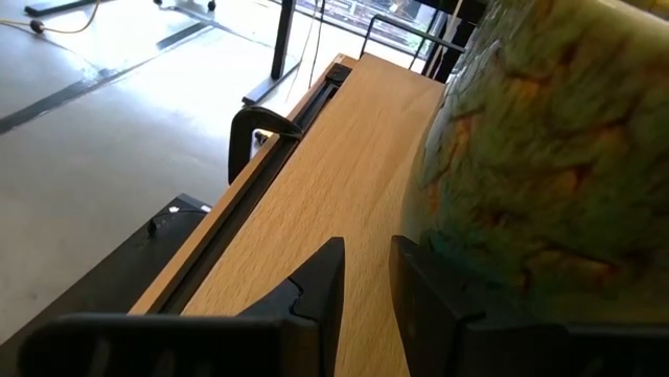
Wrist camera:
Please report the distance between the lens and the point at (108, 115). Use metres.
1.5 meters.
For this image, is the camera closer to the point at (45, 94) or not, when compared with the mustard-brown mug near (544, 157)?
No.
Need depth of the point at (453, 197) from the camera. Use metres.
0.1 meters.
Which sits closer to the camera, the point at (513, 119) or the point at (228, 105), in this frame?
The point at (513, 119).
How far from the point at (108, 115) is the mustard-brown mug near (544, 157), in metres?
1.8 meters.
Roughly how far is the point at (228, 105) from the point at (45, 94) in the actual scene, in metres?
0.8 meters.
